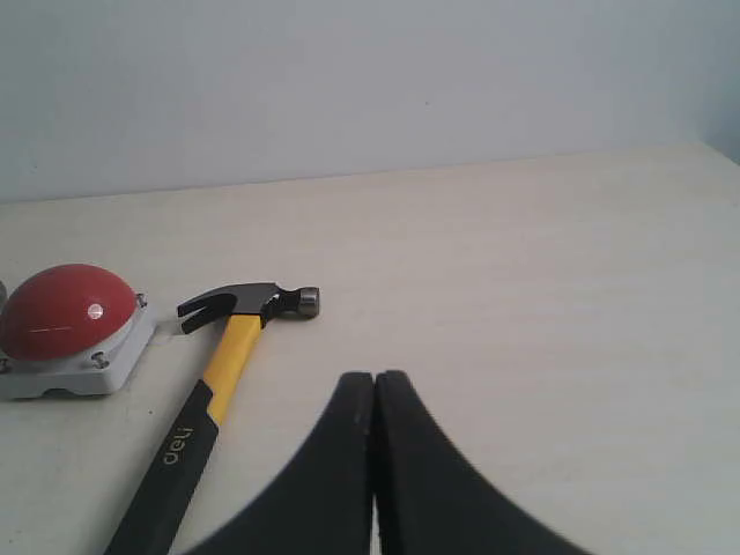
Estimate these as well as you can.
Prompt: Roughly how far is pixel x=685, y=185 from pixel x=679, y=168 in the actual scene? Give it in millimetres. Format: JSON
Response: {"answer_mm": 46}

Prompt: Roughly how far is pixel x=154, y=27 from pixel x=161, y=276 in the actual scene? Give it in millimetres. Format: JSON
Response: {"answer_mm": 270}

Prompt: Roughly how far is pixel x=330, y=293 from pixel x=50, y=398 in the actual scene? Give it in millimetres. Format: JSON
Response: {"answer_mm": 223}

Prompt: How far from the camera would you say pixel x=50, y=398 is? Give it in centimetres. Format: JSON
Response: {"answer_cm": 41.2}

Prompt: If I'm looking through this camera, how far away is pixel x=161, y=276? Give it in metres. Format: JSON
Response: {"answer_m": 0.540}

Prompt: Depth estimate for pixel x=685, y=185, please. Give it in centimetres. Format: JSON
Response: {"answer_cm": 61.8}

